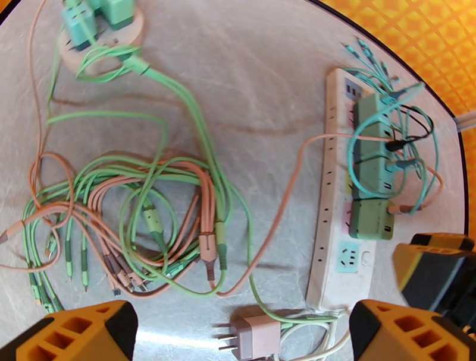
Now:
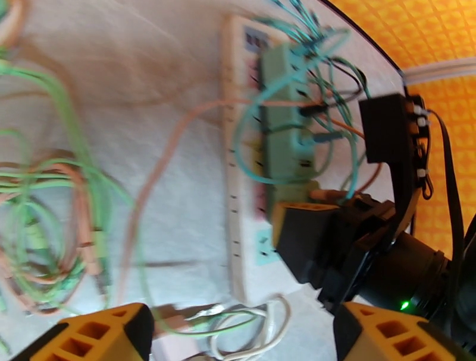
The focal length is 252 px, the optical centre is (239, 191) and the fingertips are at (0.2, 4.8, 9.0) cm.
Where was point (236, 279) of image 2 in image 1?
[314, 283]
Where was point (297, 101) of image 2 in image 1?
[384, 138]
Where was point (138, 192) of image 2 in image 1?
[253, 200]
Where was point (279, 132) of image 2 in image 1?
[369, 161]
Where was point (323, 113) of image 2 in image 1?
[400, 150]
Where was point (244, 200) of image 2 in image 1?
[335, 212]
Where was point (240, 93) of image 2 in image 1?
[340, 129]
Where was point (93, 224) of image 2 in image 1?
[214, 216]
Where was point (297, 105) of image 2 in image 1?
[384, 141]
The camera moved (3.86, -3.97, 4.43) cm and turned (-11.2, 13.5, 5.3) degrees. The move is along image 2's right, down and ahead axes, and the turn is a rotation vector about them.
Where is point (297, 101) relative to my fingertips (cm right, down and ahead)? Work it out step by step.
In image 1: (384, 138)
Lens distortion: too large to triangulate
Depth by eye ≈ 19.6 cm
Right of the camera ≈ 4.8 cm
Down from the camera ≈ -7.5 cm
From the fingertips = (right, down, depth) - fingertips = (4.8, -7.5, 19.6) - (0.2, 4.8, 9.0) = (4.6, -12.3, 10.6) cm
Would closing now pinch that exact spot? no
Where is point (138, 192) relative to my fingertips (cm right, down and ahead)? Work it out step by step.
In image 1: (253, 200)
Lens distortion: too large to triangulate
Depth by eye ≈ 20.0 cm
Right of the camera ≈ -8.5 cm
Down from the camera ≈ 0.1 cm
From the fingertips = (right, down, depth) - fingertips = (-8.5, 0.1, 20.0) - (0.2, 4.8, 9.0) = (-8.7, -4.7, 11.0) cm
Would closing now pinch that exact spot? no
